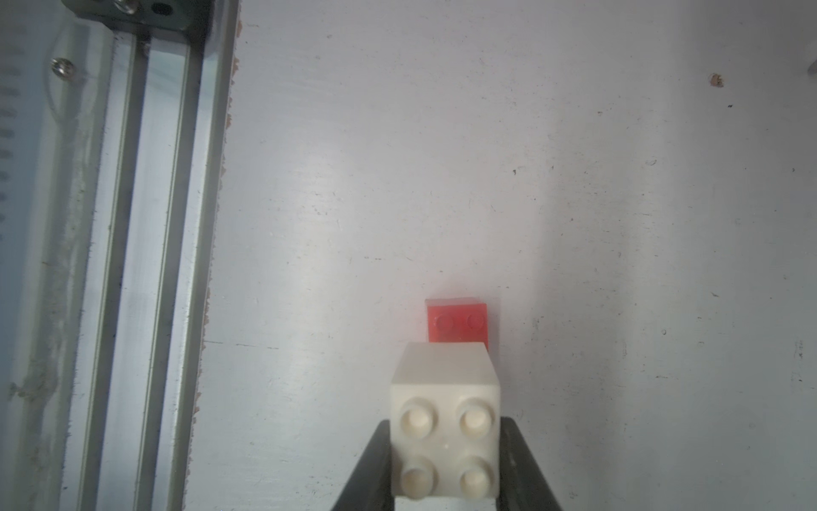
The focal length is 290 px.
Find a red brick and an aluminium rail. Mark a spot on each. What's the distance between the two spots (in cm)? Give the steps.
Red brick: at (458, 324), depth ≈ 15.5 cm
Aluminium rail: at (145, 221), depth ≈ 16.9 cm
Difference across the image ≈ 19.1 cm
Depth difference = 16.9 − 15.5 = 1.4 cm
Distance = √(difference across the image² + depth difference²) = √(19.1² + 1.4²) = 19.2 cm
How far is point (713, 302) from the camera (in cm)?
19.7
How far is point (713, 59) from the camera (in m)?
0.198
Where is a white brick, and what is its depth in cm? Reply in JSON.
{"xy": [445, 437], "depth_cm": 8.1}
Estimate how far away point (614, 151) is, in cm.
19.1
